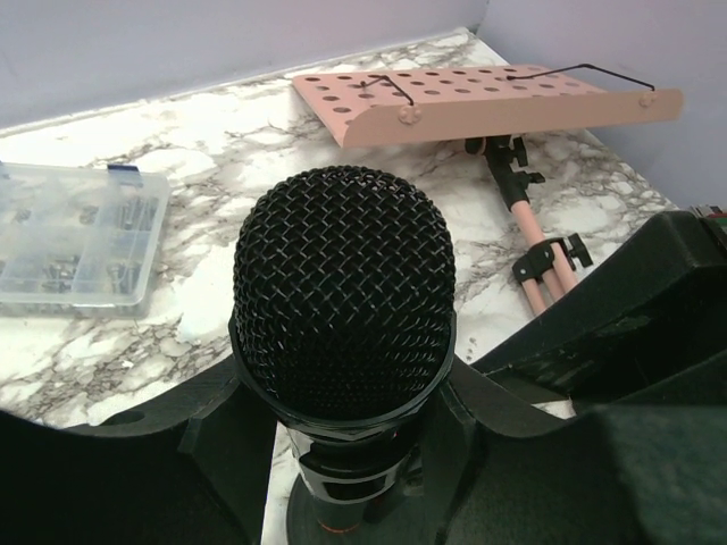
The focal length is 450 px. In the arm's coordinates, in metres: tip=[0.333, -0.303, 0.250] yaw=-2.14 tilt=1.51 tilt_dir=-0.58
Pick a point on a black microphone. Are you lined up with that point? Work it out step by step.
Black microphone: pixel (342, 324)
Spot straight below the gripper: (347, 334)
Gap right in the picture ≈ -0.007 m
Gap up in the picture ≈ -0.030 m, after correcting for the viewing angle (in raw pixels, the point is above the landing spot)
Picture right, in the arm's axes = (cos(yaw), sin(yaw)) = (cos(-2.14), sin(-2.14)) = (-0.539, -0.842)
Picture up, in the arm's axes = (-sin(yaw), cos(yaw)) = (0.842, -0.539)
Move = gap right * picture right + gap up * picture up = -0.007 * (-0.539, -0.842) + (-0.030) * (0.842, -0.539) = (-0.021, 0.022) m
New position = tip + move = (0.333, -0.303) + (-0.021, 0.022) = (0.312, -0.281) m
Length of the move = sqrt((-0.021)^2 + 0.022^2) = 0.030 m
Lined up (within 0.02 m)? 0.030 >= 0.02, so no
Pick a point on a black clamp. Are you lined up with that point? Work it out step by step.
Black clamp: pixel (539, 258)
Spot straight below the gripper: (347, 334)
Gap right in the picture ≈ 0.202 m
Gap up in the picture ≈ 0.200 m
Picture right, in the arm's axes = (cos(yaw), sin(yaw)) = (cos(-2.14), sin(-2.14)) = (-0.539, -0.842)
Picture up, in the arm's axes = (-sin(yaw), cos(yaw)) = (0.842, -0.539)
Move = gap right * picture right + gap up * picture up = 0.202 * (-0.539, -0.842) + 0.200 * (0.842, -0.539) = (0.060, -0.278) m
New position = tip + move = (0.333, -0.303) + (0.060, -0.278) = (0.393, -0.581) m
Length of the move = sqrt(0.060^2 + (-0.278)^2) = 0.284 m
Lined up (within 0.02 m)? 0.284 >= 0.02, so no
